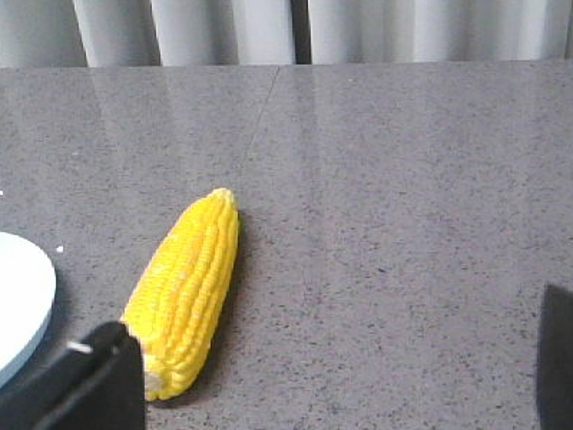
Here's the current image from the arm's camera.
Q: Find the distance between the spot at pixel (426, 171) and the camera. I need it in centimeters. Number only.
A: 56.4
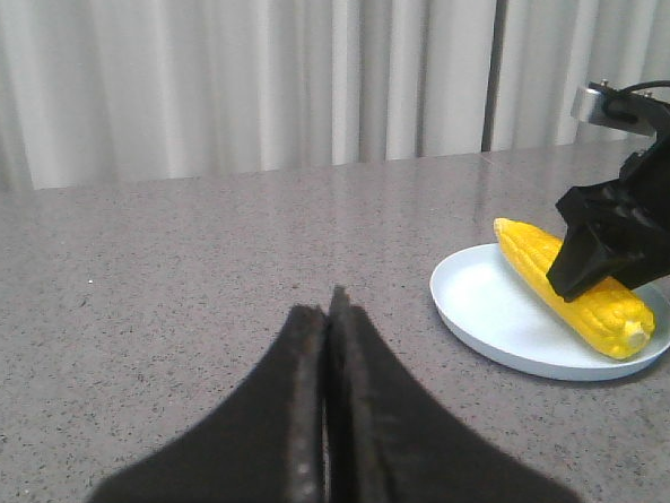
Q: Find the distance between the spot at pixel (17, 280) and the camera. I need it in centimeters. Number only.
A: 51.9
